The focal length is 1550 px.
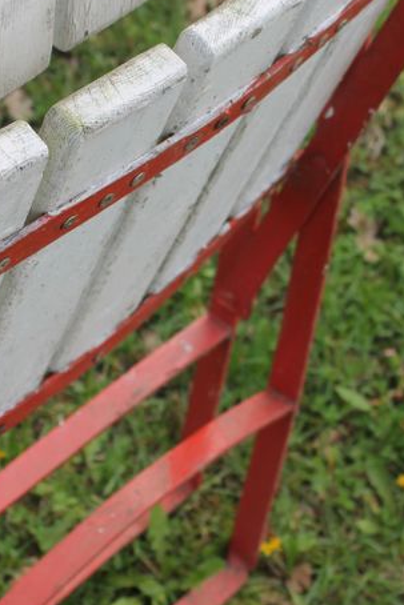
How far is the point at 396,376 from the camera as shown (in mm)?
3015

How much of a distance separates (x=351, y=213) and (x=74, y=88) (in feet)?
2.05

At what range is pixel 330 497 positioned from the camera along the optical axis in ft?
9.32

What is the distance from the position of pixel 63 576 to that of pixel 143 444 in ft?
1.86

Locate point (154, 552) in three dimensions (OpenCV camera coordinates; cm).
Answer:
(-8, 44, 273)

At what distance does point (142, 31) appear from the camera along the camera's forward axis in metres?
3.21

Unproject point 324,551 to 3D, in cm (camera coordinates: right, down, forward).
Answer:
(22, 45, 279)

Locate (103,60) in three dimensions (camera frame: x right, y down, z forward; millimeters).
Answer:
(-200, -491, 3132)

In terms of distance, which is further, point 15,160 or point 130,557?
point 130,557

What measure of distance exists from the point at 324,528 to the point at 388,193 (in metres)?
0.78

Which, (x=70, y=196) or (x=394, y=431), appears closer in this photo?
(x=70, y=196)

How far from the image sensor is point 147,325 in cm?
296

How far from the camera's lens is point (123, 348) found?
2932 millimetres

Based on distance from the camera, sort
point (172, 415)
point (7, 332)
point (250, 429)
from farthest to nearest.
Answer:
point (172, 415), point (250, 429), point (7, 332)

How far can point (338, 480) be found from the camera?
2866 mm

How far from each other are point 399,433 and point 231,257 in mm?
673

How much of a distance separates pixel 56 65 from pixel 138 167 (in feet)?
5.85

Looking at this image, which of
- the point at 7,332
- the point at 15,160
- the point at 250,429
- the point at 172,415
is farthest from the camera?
the point at 172,415

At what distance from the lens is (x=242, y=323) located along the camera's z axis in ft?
9.75

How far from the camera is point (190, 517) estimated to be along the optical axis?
279cm

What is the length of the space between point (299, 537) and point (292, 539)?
0.01 m

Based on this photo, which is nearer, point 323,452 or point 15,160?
point 15,160

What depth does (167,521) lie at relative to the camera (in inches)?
108
